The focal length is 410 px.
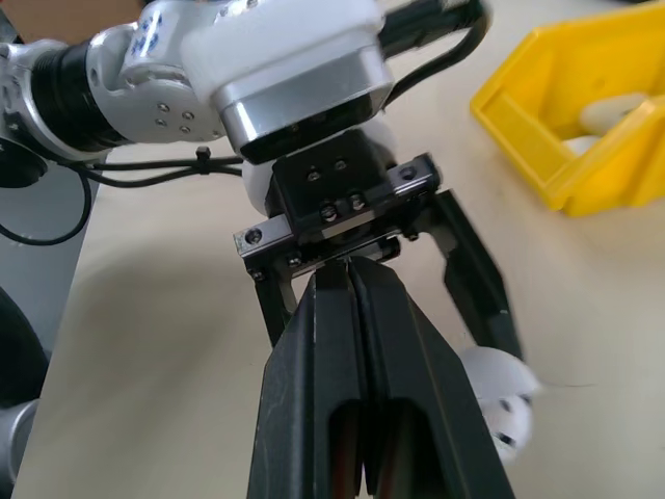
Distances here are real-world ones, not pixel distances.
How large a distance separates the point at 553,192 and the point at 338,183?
0.603 feet

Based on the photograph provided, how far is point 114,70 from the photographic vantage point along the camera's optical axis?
202 millimetres

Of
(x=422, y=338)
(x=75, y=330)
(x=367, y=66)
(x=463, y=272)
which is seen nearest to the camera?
(x=422, y=338)

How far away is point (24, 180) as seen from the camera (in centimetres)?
25.1

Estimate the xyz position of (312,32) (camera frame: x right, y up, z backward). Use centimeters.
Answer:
(-0.3, 5.1, -9.8)

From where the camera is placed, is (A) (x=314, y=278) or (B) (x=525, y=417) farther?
(B) (x=525, y=417)

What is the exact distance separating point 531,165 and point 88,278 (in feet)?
1.071

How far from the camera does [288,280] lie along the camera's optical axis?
15.6 cm

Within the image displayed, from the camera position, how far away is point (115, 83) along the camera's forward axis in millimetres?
202

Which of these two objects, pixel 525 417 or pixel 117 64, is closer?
pixel 525 417

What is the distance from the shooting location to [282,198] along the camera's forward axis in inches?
5.42

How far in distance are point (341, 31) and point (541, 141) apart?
22.3 cm

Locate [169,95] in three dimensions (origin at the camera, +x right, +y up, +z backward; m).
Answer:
(-0.074, 0.072, -0.196)

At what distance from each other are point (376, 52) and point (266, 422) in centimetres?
8.7

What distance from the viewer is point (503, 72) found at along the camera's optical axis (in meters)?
0.304

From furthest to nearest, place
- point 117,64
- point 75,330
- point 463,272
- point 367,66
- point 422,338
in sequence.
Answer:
1. point 75,330
2. point 117,64
3. point 463,272
4. point 367,66
5. point 422,338

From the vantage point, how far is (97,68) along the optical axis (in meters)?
0.200

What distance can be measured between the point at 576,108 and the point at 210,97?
34.1 cm

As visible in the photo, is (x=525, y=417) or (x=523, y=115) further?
(x=523, y=115)

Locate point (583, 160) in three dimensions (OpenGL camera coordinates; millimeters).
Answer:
(154, 51, -245)

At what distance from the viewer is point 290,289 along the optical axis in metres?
0.158

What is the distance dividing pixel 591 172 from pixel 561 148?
0.024 m

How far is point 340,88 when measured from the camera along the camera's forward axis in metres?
0.102
